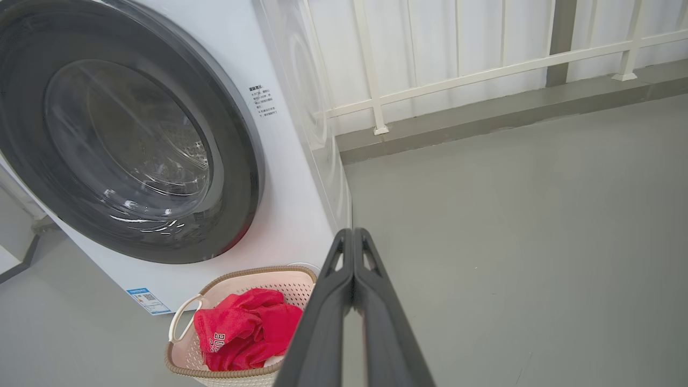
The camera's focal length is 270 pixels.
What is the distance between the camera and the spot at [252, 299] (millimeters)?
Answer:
I'd estimate 568 mm.
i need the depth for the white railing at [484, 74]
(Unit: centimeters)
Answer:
Its depth is about 124.1 cm.
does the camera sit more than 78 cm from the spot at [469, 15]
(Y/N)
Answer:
Y
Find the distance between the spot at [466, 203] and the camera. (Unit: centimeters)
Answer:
That's 88.1 cm.
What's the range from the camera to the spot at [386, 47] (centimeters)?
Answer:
I'd say 128.5 cm.
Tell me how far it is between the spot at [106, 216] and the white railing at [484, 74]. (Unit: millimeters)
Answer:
Around 1524 mm, point to point.
